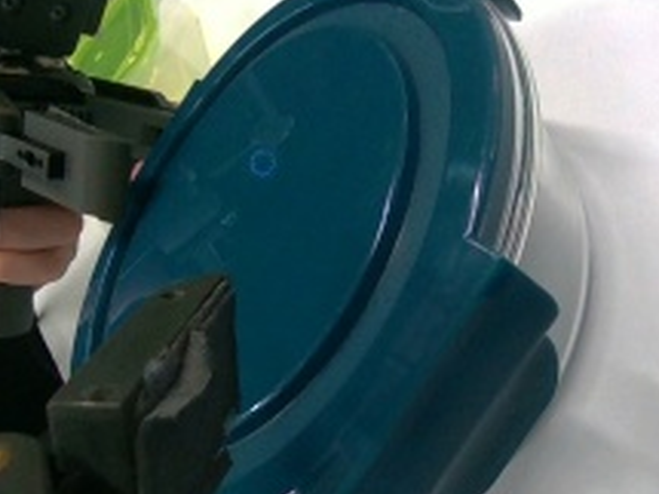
Please report the distance between the lens and the surface at (x=142, y=44). Report lengths in cm. A rough figure will do.
35
how far is it the surface at (x=142, y=44) to the surface at (x=418, y=378)
Report lengths in cm. A rough figure will do.
30
Tell me how far into the scene the surface at (x=467, y=369) sits, measured from the camera. Report lengths in cm. A rough figure will do.
10
Estimate how far from the lens the surface at (x=522, y=228) is. Report lengths in cm. A rough figure will do.
11
